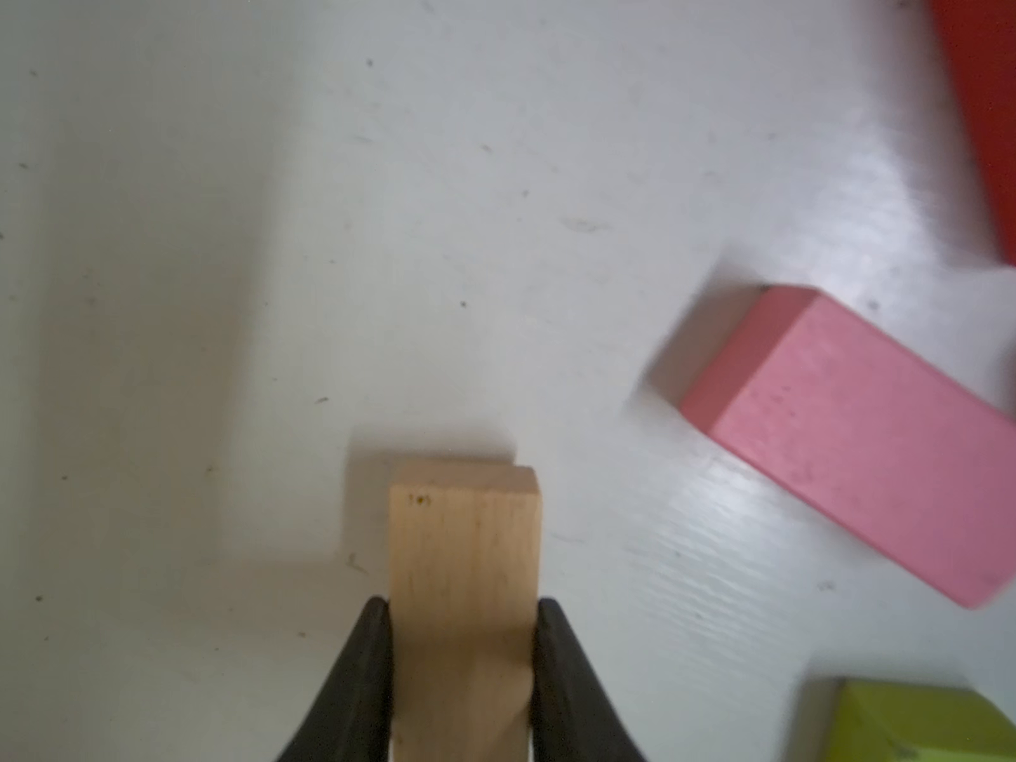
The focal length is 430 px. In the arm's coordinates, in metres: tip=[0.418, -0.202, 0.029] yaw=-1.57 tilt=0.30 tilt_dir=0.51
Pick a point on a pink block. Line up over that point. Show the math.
Pink block: pixel (823, 403)
Where the gripper would land: (464, 619)
Gap right in the image ≈ 0.064 m
Gap up in the image ≈ 0.050 m
Image right, in the arm's axes = (cos(yaw), sin(yaw)) = (cos(-1.57), sin(-1.57)) = (0.001, -1.000)
Image up, in the arm's axes = (-sin(yaw), cos(yaw)) = (1.000, 0.001)
Move = gap right × image right + gap up × image up = 0.064 × (0.001, -1.000) + 0.050 × (1.000, 0.001) = (0.050, -0.064) m
Target = tip + move = (0.418, -0.202) + (0.050, -0.064) = (0.468, -0.266) m
Length of the move = √(0.050² + (-0.064)²) = 0.081 m
Lined up already (within 0.02 m)? 0.081 ≥ 0.02, so no
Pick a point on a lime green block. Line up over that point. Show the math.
Lime green block: pixel (895, 723)
Where the gripper would land: (464, 619)
Gap right in the image ≈ 0.090 m
Gap up in the image ≈ -0.015 m
Image right, in the arm's axes = (cos(yaw), sin(yaw)) = (cos(-1.57), sin(-1.57)) = (0.001, -1.000)
Image up, in the arm's axes = (-sin(yaw), cos(yaw)) = (1.000, 0.001)
Move = gap right × image right + gap up × image up = 0.090 × (0.001, -1.000) + (-0.015) × (1.000, 0.001) = (-0.015, -0.090) m
Target = tip + move = (0.418, -0.202) + (-0.015, -0.090) = (0.403, -0.292) m
Length of the move = √((-0.015)² + (-0.090)²) = 0.091 m
Lined up already (within 0.02 m)? 0.091 ≥ 0.02, so no
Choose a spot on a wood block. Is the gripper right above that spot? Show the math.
Wood block: pixel (463, 509)
Where the gripper would land: (464, 619)
Gap right in the image ≈ 0.002 m
Gap up in the image ≈ 0.032 m
Image right, in the arm's axes = (cos(yaw), sin(yaw)) = (cos(-1.57), sin(-1.57)) = (0.001, -1.000)
Image up, in the arm's axes = (-sin(yaw), cos(yaw)) = (1.000, 0.001)
Move = gap right × image right + gap up × image up = 0.002 × (0.001, -1.000) + 0.032 × (1.000, 0.001) = (0.032, -0.002) m
Target = tip + move = (0.418, -0.202) + (0.032, -0.002) = (0.450, -0.204) m
Length of the move = √(0.032² + (-0.002)²) = 0.032 m
Lined up (within 0.02 m)? 0.032 ≥ 0.02, so no
